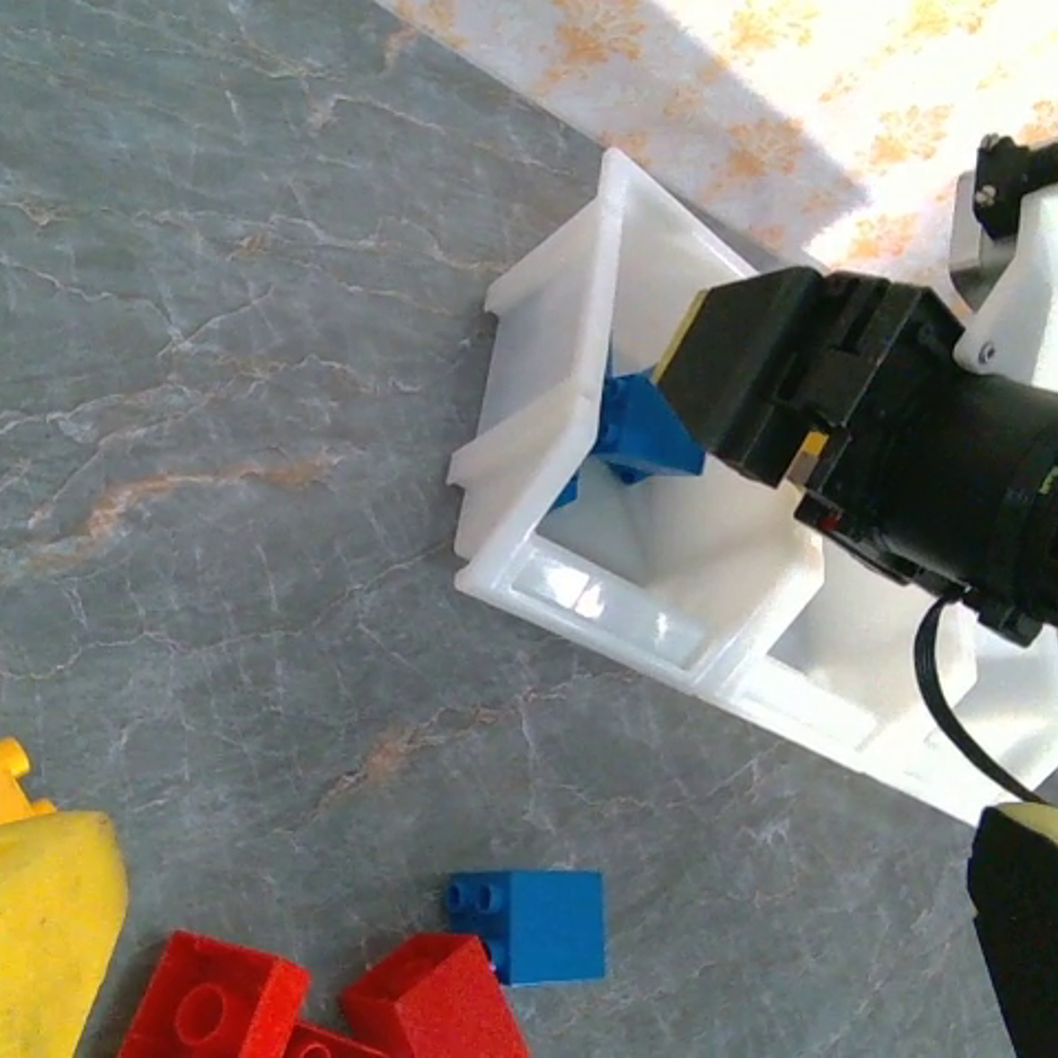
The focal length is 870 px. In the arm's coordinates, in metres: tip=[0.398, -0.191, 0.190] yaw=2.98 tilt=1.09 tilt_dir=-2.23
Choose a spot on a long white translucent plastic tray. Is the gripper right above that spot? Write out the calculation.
Long white translucent plastic tray: at (536, 452)
Going straight down, the gripper lands at: (68, 903)
Error right in the picture: about 0.099 m
Error up in the picture: about 0.137 m
Picture right, in the arm's axes = (cos(yaw), sin(yaw)) = (cos(2.98), sin(2.98)) = (-0.987, 0.161)
Picture up, in the arm's axes = (-sin(yaw), cos(yaw)) = (-0.161, -0.987)
Move = error right * picture right + error up * picture up = 0.099 * (-0.987, 0.161) + 0.137 * (-0.161, -0.987) = (-0.120, -0.119) m
Target = tip + move = (0.398, -0.191) + (-0.120, -0.119) = (0.278, -0.310) m
Length of the move = sqrt((-0.120)^2 + (-0.119)^2) = 0.169 m
Lined up (within 0.02 m)? 0.169 >= 0.02, so no
